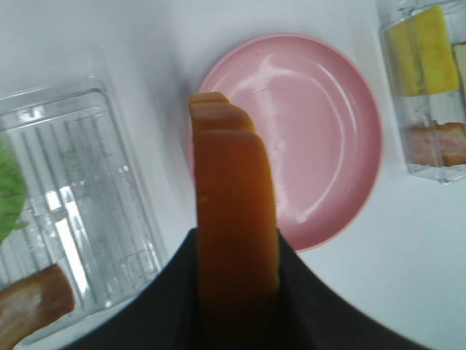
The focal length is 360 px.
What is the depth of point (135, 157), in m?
0.329
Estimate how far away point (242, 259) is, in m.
0.079
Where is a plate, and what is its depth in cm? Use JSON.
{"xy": [306, 98], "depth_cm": 37.7}
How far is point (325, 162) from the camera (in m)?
0.386
